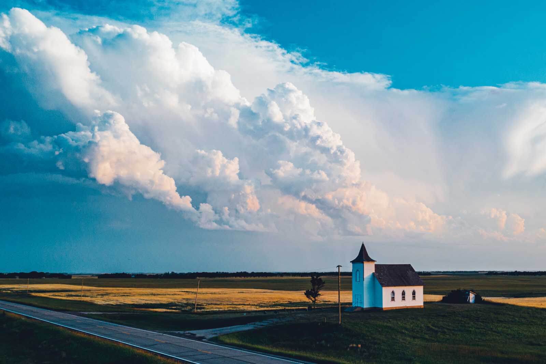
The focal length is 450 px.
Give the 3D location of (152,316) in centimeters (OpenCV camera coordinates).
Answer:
(-1666, 1854, 6175)

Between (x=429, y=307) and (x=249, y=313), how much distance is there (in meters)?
28.9

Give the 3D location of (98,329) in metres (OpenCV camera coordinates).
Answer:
(-18.51, 15.55, 47.47)

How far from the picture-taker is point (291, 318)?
57438mm

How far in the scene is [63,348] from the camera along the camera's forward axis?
38781 mm

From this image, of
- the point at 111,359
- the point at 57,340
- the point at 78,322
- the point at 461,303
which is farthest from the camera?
the point at 461,303

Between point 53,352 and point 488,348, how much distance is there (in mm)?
42691

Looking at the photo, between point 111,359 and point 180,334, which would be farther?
point 180,334

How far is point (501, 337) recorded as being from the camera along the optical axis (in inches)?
2144

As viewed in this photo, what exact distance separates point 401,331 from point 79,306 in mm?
51444

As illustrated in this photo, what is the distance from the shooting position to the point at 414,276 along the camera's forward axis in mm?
71312

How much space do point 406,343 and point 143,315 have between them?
35.4 m

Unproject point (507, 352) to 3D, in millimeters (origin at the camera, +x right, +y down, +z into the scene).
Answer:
(23672, 17174, 45188)

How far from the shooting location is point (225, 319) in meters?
59.8

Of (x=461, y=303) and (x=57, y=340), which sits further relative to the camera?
(x=461, y=303)

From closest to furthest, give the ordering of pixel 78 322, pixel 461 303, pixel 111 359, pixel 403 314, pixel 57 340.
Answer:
1. pixel 111 359
2. pixel 57 340
3. pixel 78 322
4. pixel 403 314
5. pixel 461 303

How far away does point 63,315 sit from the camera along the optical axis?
2341 inches

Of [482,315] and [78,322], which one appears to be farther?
[482,315]

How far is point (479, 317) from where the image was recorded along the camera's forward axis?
64562mm

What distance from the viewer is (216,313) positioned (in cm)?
6906

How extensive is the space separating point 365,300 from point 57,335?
41.5 m

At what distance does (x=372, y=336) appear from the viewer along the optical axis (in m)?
49.5

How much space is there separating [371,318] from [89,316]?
37.3m
